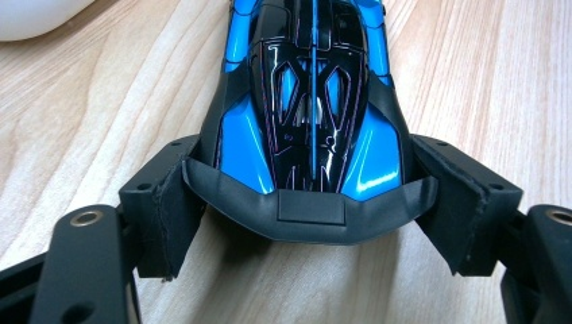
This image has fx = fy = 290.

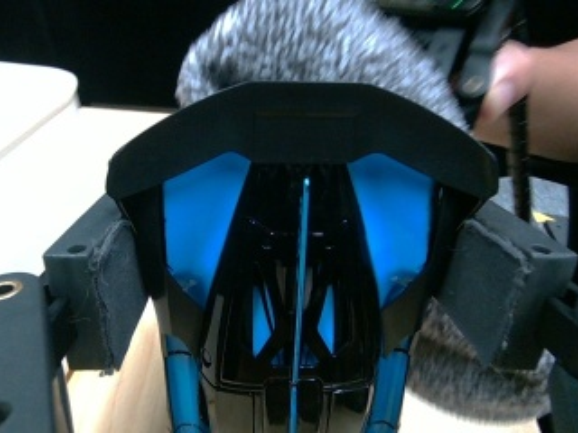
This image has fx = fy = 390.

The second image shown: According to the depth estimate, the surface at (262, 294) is 9 cm from the camera.
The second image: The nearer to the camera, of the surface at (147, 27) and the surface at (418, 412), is the surface at (418, 412).
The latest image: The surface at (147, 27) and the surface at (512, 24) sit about 120 cm from each other.
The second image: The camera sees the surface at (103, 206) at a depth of 8 cm.
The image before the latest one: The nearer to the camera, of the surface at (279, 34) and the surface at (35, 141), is the surface at (279, 34).
